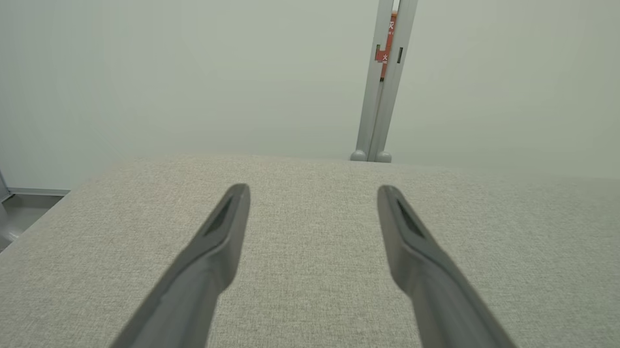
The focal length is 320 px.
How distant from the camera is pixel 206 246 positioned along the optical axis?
0.08 meters

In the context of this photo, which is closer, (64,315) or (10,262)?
(64,315)

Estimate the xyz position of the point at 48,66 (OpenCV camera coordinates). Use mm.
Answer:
(-600, -249, 695)

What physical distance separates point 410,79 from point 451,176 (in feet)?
1.23

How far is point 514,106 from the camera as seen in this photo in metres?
0.80

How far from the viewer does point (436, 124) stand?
32.21 inches

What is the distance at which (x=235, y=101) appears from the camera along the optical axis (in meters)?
0.77

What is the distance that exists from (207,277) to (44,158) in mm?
997

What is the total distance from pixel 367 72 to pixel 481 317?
743 millimetres

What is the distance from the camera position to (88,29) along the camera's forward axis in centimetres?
66.6

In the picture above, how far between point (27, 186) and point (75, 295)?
0.84 m

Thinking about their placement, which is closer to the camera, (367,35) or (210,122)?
(367,35)

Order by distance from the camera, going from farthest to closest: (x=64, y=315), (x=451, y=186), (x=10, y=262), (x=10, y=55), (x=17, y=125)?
1. (x=17, y=125)
2. (x=10, y=55)
3. (x=451, y=186)
4. (x=10, y=262)
5. (x=64, y=315)

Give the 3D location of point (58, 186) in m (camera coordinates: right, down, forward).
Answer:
(-0.697, 0.035, 0.843)

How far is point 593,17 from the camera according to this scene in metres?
0.71

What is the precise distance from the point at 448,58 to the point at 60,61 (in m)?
0.89

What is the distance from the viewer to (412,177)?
45.0 cm

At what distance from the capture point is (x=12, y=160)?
0.80 metres

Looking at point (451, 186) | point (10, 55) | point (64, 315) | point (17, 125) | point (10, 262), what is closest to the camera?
point (64, 315)

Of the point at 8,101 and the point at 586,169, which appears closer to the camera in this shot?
the point at 8,101

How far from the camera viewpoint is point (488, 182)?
45.6 centimetres

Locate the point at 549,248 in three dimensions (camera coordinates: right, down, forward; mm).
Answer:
(248, 77, 329)

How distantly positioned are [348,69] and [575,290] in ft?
1.96
